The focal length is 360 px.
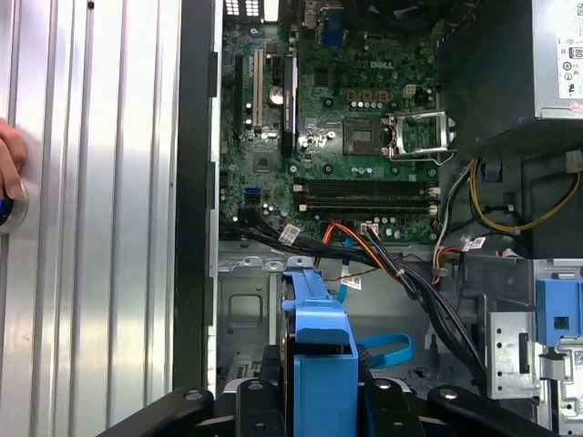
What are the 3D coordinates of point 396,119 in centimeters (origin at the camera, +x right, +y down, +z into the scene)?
(11.9, -11.4, 40.0)

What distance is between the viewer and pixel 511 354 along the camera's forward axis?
0.252 metres

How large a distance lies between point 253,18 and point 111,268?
317mm

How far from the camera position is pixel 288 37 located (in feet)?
1.321

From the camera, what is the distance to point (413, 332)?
1.354ft

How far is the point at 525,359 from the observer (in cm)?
25.3

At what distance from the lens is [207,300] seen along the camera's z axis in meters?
0.234

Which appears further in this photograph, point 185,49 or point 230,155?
point 230,155

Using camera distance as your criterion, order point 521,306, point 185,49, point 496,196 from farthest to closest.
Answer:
1. point 496,196
2. point 521,306
3. point 185,49

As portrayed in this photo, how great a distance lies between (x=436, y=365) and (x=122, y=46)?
1.681 ft

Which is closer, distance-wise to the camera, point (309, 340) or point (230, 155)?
point (309, 340)

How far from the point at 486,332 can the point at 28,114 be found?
501mm

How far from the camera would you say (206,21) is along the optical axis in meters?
0.241

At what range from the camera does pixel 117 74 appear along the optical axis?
411 millimetres

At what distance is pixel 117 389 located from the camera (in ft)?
1.291

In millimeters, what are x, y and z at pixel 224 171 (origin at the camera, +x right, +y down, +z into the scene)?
(-69, -54, 385)

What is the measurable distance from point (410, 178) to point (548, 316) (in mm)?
199

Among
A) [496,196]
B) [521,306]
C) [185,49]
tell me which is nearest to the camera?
[185,49]

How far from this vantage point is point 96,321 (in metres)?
0.395

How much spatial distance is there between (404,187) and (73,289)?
38.1 centimetres

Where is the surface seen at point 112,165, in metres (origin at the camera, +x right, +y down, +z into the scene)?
(-0.199, -0.065, 0.405)

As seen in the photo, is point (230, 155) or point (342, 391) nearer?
point (342, 391)

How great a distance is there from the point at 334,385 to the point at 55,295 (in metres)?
0.390
